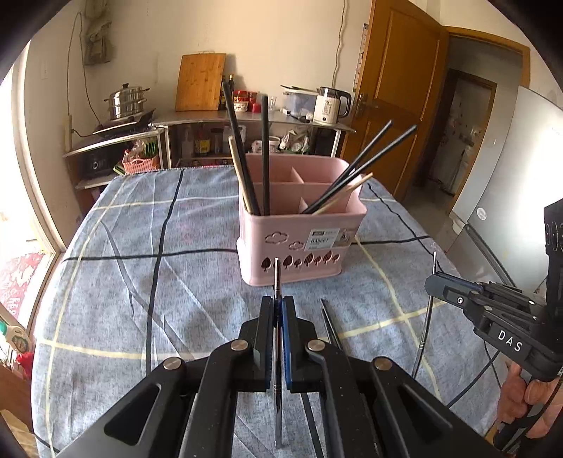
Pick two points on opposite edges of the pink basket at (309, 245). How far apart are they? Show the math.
True size: about 17.1 cm
Edge pixels: (298, 280), (305, 155)
Size in pixels = sqrt((305 - 298)^2 + (280 - 155)^2) = 125 px
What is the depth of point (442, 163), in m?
2.575
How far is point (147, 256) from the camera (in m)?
0.286
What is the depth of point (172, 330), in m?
0.212
